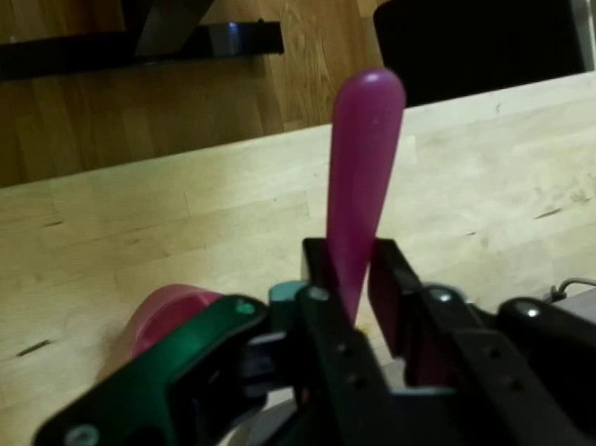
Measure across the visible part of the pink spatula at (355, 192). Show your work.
Physical span ≈ 1.6 cm
Edge pixels: (329, 187), (384, 198)
Span in pixels = √((384 - 329)² + (198 - 187)²) = 56 px
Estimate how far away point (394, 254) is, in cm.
15.4
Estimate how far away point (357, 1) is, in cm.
136.8
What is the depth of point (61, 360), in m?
0.346
